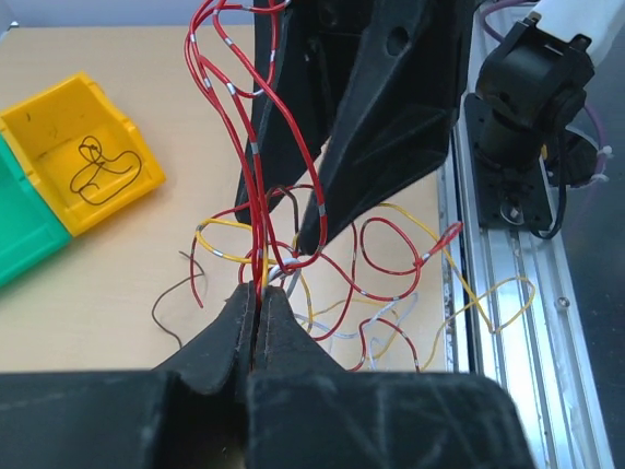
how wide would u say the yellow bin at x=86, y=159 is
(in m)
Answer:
It measures about 0.119 m.
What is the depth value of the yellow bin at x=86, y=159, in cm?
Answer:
Close to 53.7 cm.
